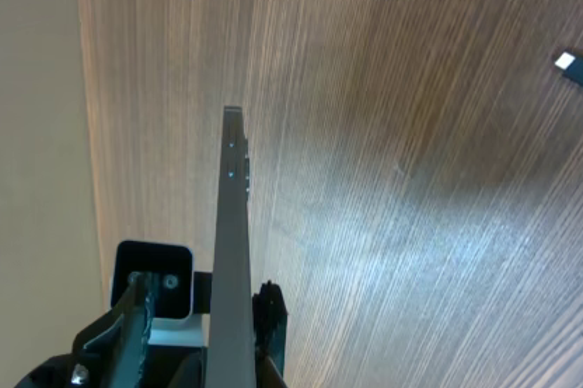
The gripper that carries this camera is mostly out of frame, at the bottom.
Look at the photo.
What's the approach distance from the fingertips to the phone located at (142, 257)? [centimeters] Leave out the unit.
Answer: 14.0
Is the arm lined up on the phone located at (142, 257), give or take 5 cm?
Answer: no
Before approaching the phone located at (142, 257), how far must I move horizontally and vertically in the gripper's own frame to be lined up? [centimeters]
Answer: left 4.8, down 5.5
